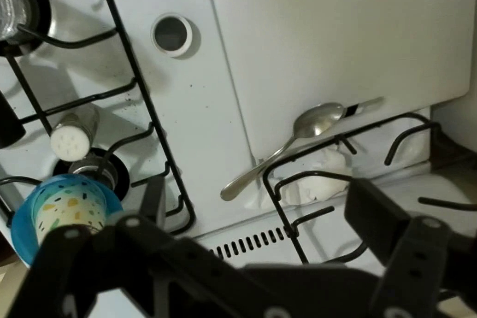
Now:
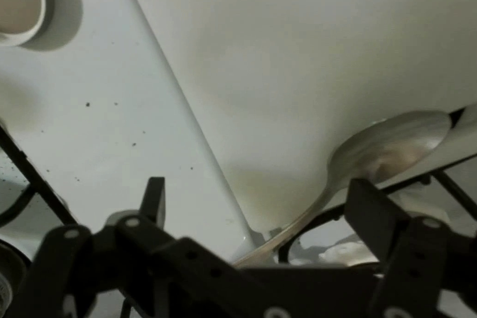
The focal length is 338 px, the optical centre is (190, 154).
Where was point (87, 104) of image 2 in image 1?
[190, 85]
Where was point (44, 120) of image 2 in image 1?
[169, 90]
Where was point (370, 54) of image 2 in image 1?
[315, 77]
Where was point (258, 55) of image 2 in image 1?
[270, 72]
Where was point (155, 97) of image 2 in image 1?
[222, 85]
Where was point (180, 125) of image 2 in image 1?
[230, 100]
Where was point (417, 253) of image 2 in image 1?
on the gripper
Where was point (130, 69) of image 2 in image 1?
[214, 71]
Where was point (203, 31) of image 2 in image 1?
[249, 59]
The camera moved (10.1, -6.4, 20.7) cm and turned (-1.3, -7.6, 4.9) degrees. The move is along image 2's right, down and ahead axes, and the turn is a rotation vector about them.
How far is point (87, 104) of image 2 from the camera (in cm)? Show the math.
Match in image 1: (190, 85)
Lens distortion: small
Without the rotation = (190, 85) rotated by (1.3, 7.6, -4.9) degrees = (229, 75)
Shift in x = 229 − 87 = 142 px
Pixels from centre = 229 − 190 = 39 px
Depth = (focal length × move right − pixels from centre × move ahead) / shift = (338 × 10.1 − 39 × 20.7) / 142 = (3413.8 − 807.3) / 142 = 2606.5 / 142 = 18.4 cm
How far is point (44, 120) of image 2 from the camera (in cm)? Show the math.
Match in image 1: (169, 90)
Lens distortion: small
Without the rotation = (169, 90) rotated by (1.3, 7.6, -4.9) degrees = (208, 82)
Shift in x = 208 − 44 = 164 px
Pixels from centre = 208 − 190 = 18 px
Depth = (focal length × move right − pixels from centre × move ahead) / shift = (338 × 10.1 − 18 × 20.7) / 164 = (3413.8 − 372.6) / 164 = 3041.2 / 164 = 18.5 cm
